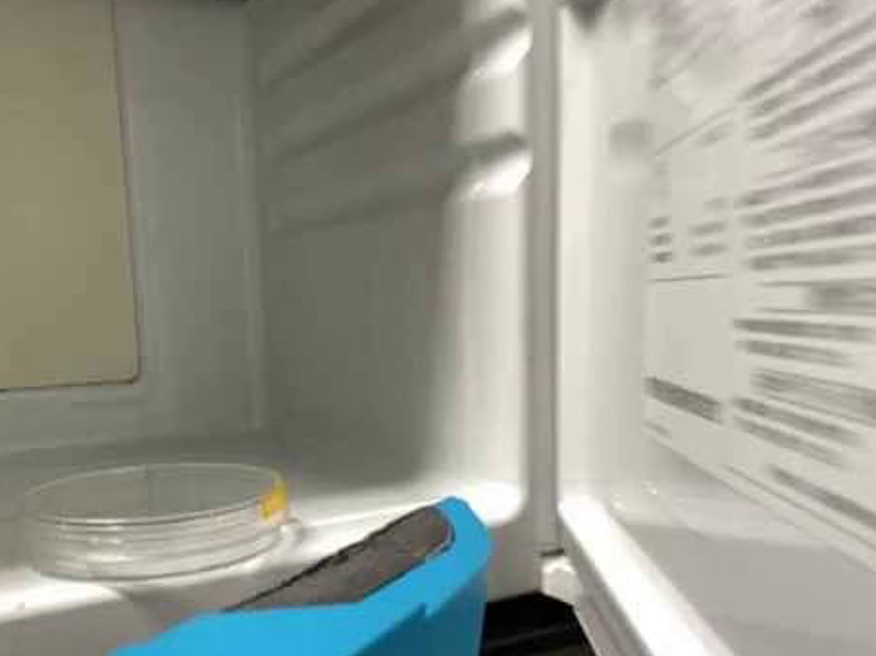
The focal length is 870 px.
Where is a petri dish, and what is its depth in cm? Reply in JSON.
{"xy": [151, 531], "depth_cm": 26.8}
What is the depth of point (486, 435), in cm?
35.1
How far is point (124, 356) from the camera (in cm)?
52.2
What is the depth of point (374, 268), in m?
0.422
